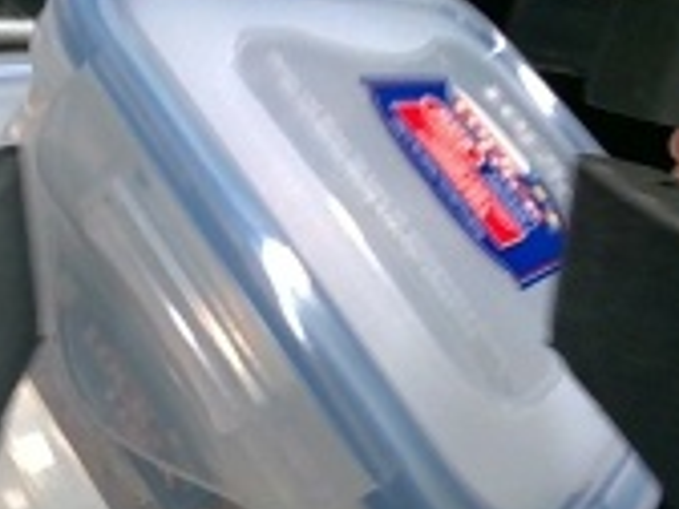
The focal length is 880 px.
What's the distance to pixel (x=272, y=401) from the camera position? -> About 0.090 meters.
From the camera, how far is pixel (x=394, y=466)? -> Roughly 0.088 meters from the viewpoint.
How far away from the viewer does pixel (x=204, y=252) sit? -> Approximately 0.093 meters.
